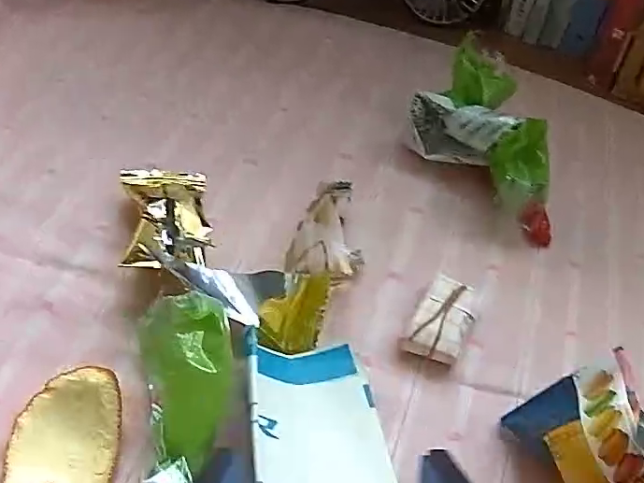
(1) If the small paper-wrapped packet at pixel (440,322) were turned to face toward the gold foil wrapper at pixel (161,220), which way would it face in the image, left or right?
Solution: Left.
(2) To slide the gold foil wrapper at pixel (161,220) away from the centre of the photo, which side of it should I push, right or left?
Solution: Right.
(3) With the photo rotated by one half turn, is the small paper-wrapped packet at pixel (440,322) to the right or left of the green plastic wrapper at pixel (185,362)?
Solution: Left.
